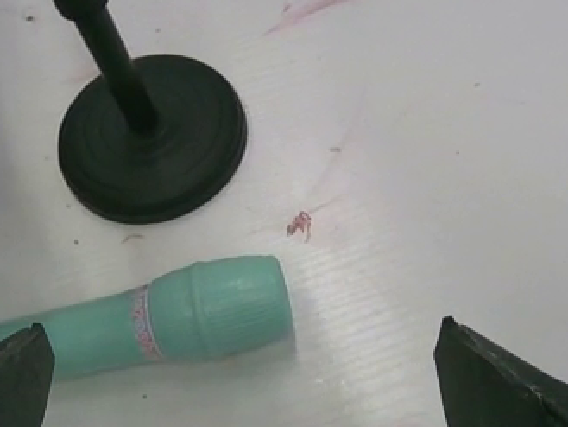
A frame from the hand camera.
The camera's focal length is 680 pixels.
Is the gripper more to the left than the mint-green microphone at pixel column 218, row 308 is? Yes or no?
no
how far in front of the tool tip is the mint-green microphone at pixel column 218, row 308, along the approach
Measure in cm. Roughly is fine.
9
